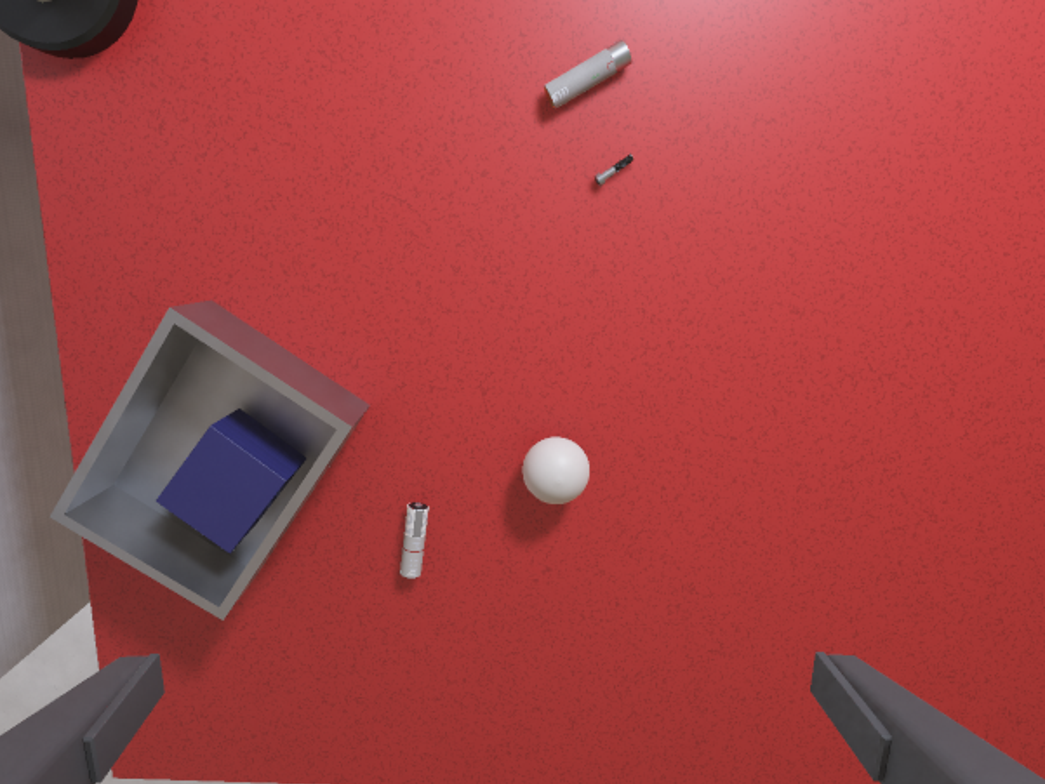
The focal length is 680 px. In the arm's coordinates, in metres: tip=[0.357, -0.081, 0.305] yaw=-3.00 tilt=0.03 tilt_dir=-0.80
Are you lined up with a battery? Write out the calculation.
Battery: pixel (414, 539)
Spot straight below the gripper: (496, 360)
Offset right in the picture ≈ -0.054 m
Offset up in the picture ≈ -0.120 m
Picture right, in the arm's axes = (cos(yaw), sin(yaw)) = (cos(-3.00), sin(-3.00)) = (-0.990, -0.141)
Picture up, in the arm's axes = (-sin(yaw), cos(yaw)) = (0.141, -0.990)
Move = offset right * picture right + offset up * picture up = -0.054 * (-0.990, -0.141) + (-0.120) * (0.141, -0.990) = (0.037, 0.126) m
New position = tip + move = (0.357, -0.081) + (0.037, 0.126) = (0.394, 0.045) m
Length of the move = sqrt(0.037^2 + 0.126^2) = 0.131 m
Lined up (within 0.02 m)? 0.131 >= 0.02, so no
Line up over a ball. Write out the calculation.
Ball: pixel (555, 470)
Spot straight below the gripper: (496, 360)
Offset right in the picture ≈ 0.037 m
Offset up in the picture ≈ -0.061 m
Picture right, in the arm's axes = (cos(yaw), sin(yaw)) = (cos(-3.00), sin(-3.00)) = (-0.990, -0.141)
Picture up, in the arm's axes = (-sin(yaw), cos(yaw)) = (0.141, -0.990)
Move = offset right * picture right + offset up * picture up = 0.037 * (-0.990, -0.141) + (-0.061) * (0.141, -0.990) = (-0.045, 0.055) m
New position = tip + move = (0.357, -0.081) + (-0.045, 0.055) = (0.312, -0.026) m
Length of the move = sqrt((-0.045)^2 + 0.055^2) = 0.071 m
Lined up before the move (within 0.02 m)? 0.071 >= 0.02, so no
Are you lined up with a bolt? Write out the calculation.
Bolt: pixel (612, 169)
Spot straight below the gripper: (496, 360)
Offset right in the picture ≈ 0.069 m
Offset up in the picture ≈ 0.115 m
Picture right, in the arm's axes = (cos(yaw), sin(yaw)) = (cos(-3.00), sin(-3.00)) = (-0.990, -0.141)
Picture up, in the arm's axes = (-sin(yaw), cos(yaw)) = (0.141, -0.990)
Move = offset right * picture right + offset up * picture up = 0.069 * (-0.990, -0.141) + 0.115 * (0.141, -0.990) = (-0.052, -0.124) m
New position = tip + move = (0.357, -0.081) + (-0.052, -0.124) = (0.305, -0.205) m
Length of the move = sqrt((-0.052)^2 + (-0.124)^2) = 0.134 m
Lined up (within 0.02 m)? 0.134 >= 0.02, so no
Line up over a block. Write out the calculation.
Block: pixel (230, 478)
Spot straight below the gripper: (496, 360)
Offset right in the picture ≈ -0.160 m
Offset up in the picture ≈ -0.065 m
Picture right, in the arm's axes = (cos(yaw), sin(yaw)) = (cos(-3.00), sin(-3.00)) = (-0.990, -0.141)
Picture up, in the arm's axes = (-sin(yaw), cos(yaw)) = (0.141, -0.990)
Move = offset right * picture right + offset up * picture up = -0.160 * (-0.990, -0.141) + (-0.065) * (0.141, -0.990) = (0.149, 0.087) m
New position = tip + move = (0.357, -0.081) + (0.149, 0.087) = (0.506, 0.006) m
Length of the move = sqrt(0.149^2 + 0.087^2) = 0.173 m
Lined up before the move (within 0.02 m)? 0.173 >= 0.02, so no
